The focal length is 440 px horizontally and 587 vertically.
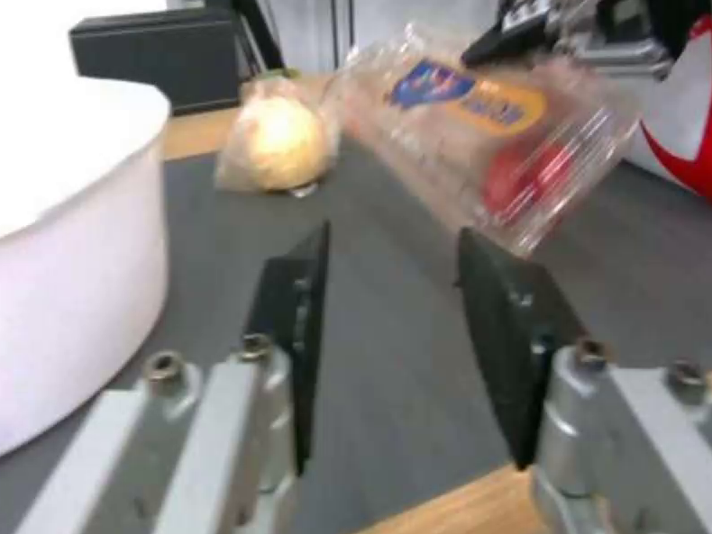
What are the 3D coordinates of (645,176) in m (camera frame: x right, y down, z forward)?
(0.262, -0.061, 0.393)

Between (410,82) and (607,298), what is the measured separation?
166 millimetres

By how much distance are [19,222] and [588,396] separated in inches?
7.40

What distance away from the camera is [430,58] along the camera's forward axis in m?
0.309

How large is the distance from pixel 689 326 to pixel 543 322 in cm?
22.3

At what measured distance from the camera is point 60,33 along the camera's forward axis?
649mm

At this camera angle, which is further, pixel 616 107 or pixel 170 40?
pixel 170 40

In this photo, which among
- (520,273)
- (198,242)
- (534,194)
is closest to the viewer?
(520,273)

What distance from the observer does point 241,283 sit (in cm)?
30.1

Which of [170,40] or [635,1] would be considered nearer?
[635,1]

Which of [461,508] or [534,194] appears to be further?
[534,194]

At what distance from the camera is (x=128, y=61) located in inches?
22.53

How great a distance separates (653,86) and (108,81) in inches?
16.40

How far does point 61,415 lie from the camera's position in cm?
21.4

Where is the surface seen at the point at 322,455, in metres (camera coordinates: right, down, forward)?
(-0.015, 0.064, 0.201)

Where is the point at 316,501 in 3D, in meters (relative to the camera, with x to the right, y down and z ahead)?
(-0.016, 0.074, 0.185)

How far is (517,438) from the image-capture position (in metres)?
0.095

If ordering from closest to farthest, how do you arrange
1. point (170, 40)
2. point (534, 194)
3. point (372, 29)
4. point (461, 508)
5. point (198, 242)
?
point (461, 508) → point (534, 194) → point (198, 242) → point (170, 40) → point (372, 29)

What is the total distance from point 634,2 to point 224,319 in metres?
0.270

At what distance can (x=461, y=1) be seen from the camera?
3477mm

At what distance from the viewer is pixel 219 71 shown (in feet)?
1.998

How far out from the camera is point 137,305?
239mm

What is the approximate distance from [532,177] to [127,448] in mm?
201
